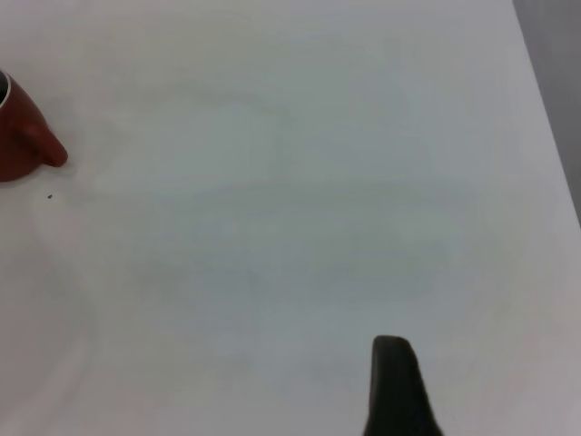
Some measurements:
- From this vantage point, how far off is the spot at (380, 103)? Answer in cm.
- The depth is 61.4cm.
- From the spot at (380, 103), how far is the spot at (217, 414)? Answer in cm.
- Close to 36.9cm.
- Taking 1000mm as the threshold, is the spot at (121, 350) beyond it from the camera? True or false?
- False.
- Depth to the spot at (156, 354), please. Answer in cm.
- 47.5cm.
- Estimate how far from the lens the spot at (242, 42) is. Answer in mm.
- Maybe 658mm.
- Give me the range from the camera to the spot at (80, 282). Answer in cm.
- Roughly 50.9cm from the viewpoint.
